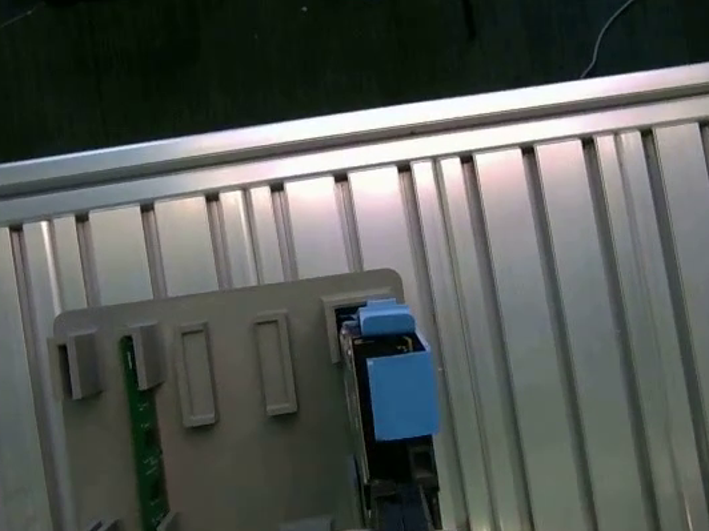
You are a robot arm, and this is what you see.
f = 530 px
(1) What's the length of the vector from the spot at (444,417) to the spot at (367,397)? Use centimeters. Tell me briefly.
Solution: Best guess: 17.1 cm.
(2) What is the Euclidean distance between the spot at (487,521) and the spot at (211,358)? Use centimeters. Answer in a sentence.
Solution: My estimate is 19.4 cm.
(3) Depth of the spot at (527,147) from the viewer? Use centimeters. Tell me briefly.
Solution: Roughly 33.2 cm.
(4) Tell me the distance between the camera and the spot at (367,397). Use centimeters. Tell me briefly.
Solution: Maybe 16.5 cm.
(5) is the spot at (221,442) more distant from the lens than the spot at (540,79)
Write 1 for yes and 0 for no.
Solution: 0
